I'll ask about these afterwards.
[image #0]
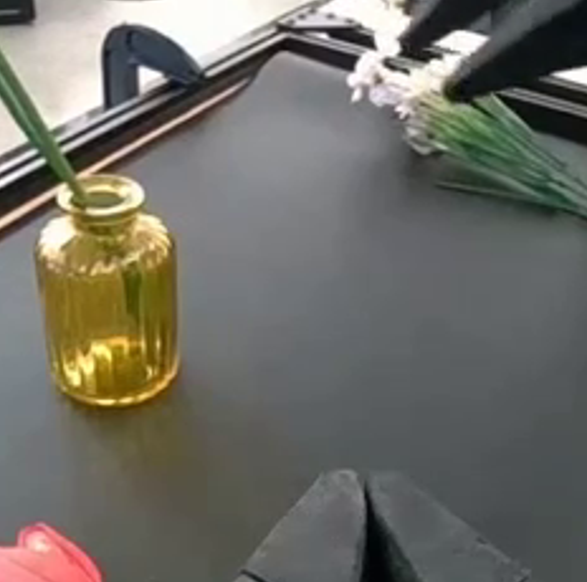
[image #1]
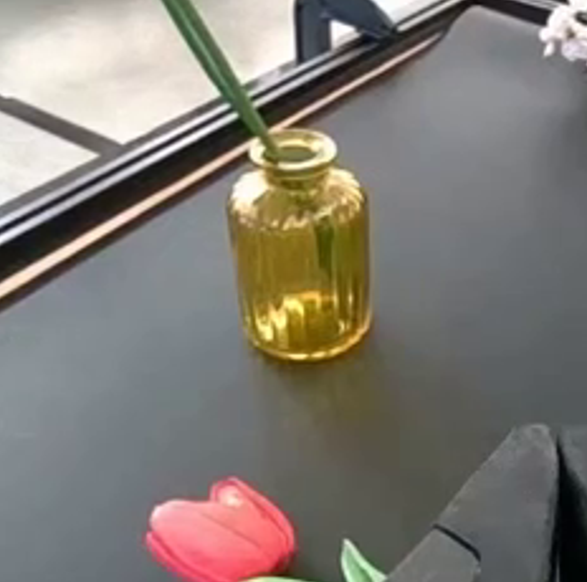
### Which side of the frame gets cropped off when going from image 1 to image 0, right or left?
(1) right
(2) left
(2) left

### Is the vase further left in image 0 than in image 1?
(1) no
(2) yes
(2) yes

